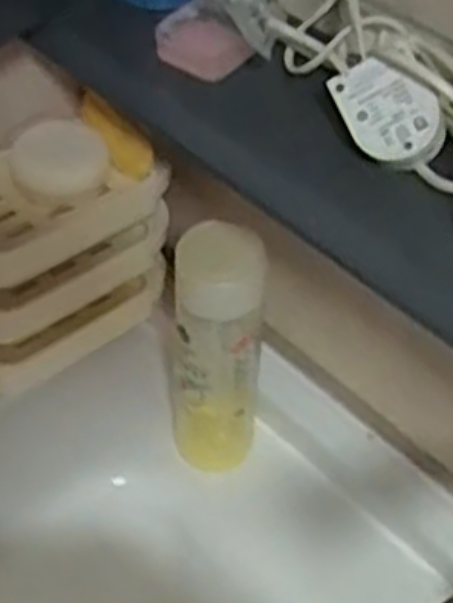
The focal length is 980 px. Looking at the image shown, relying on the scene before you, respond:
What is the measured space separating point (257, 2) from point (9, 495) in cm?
41.3

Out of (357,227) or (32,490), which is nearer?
(357,227)

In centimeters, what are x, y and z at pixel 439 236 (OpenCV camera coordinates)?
(9.4, -2.9, 43.7)

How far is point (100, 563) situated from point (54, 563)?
0.033 m

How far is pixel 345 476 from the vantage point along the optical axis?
2.364ft

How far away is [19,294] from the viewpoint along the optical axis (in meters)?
0.602

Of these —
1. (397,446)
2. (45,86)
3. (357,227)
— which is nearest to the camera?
(357,227)

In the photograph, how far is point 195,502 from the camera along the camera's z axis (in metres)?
0.743

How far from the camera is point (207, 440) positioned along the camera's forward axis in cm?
75.0

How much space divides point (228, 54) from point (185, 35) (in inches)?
1.05

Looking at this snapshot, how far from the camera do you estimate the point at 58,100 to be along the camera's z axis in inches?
24.79

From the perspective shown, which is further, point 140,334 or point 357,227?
point 140,334

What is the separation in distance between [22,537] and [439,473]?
0.295 metres

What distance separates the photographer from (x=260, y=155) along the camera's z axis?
48.2cm

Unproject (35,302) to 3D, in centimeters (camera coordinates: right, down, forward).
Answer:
(-11.9, 0.0, 61.0)

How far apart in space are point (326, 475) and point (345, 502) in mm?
22

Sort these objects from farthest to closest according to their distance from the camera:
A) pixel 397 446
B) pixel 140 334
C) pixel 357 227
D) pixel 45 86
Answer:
pixel 140 334 > pixel 397 446 > pixel 45 86 > pixel 357 227

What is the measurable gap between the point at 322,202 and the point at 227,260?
0.515 feet

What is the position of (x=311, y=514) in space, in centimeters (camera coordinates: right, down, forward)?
(6.0, 15.1, 72.7)

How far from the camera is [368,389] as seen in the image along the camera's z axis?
2.325 feet

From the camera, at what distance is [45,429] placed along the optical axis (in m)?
0.763

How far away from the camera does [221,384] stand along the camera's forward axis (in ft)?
2.195

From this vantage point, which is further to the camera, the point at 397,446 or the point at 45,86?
the point at 397,446
